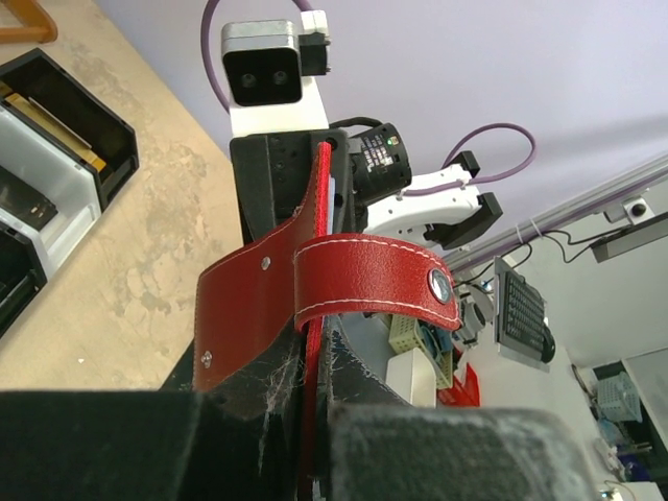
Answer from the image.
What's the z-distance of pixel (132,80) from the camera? about 73.6 cm
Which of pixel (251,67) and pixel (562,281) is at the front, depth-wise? pixel (251,67)
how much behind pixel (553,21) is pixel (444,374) about 44.7 cm
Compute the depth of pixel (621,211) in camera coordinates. about 78.4 cm
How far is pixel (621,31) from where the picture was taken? about 65.3 cm
